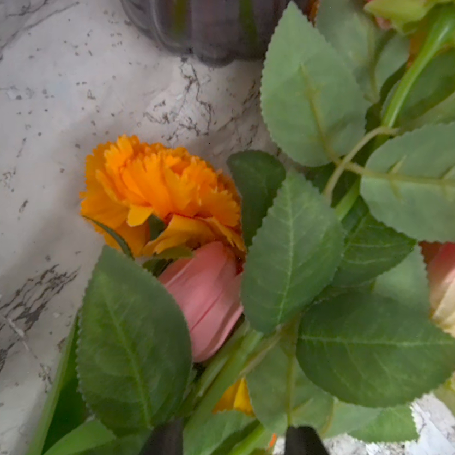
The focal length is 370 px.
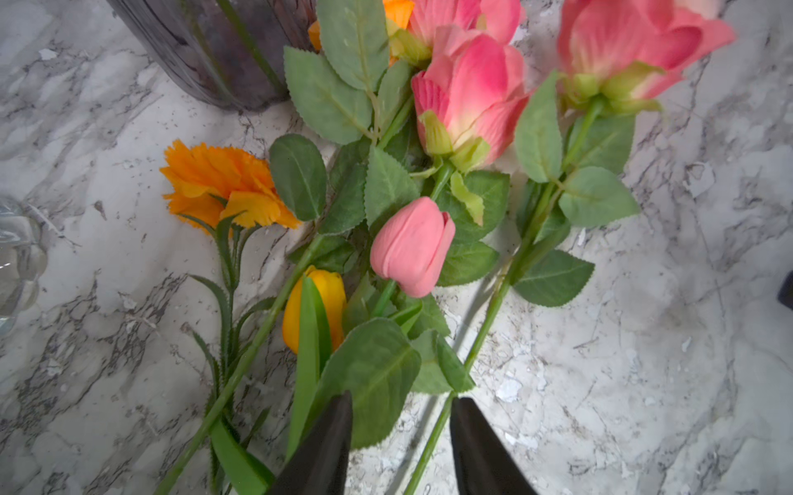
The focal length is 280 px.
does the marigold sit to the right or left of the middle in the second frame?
left
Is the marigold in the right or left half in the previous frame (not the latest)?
left
